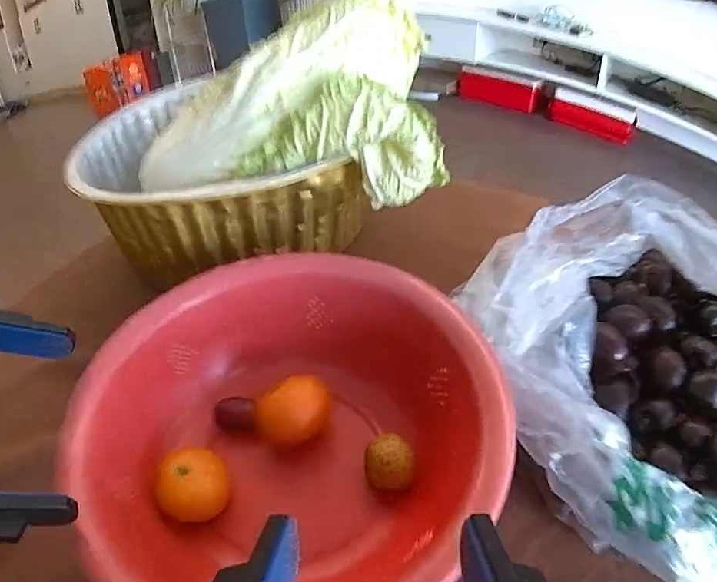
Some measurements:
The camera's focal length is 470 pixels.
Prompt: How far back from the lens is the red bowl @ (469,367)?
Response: around 196 millimeters

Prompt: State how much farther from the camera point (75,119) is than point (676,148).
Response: around 825 millimeters

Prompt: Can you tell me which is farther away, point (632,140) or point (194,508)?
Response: point (632,140)

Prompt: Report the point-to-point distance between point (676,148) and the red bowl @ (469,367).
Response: around 2199 millimeters

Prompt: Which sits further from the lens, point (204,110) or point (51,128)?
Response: point (51,128)

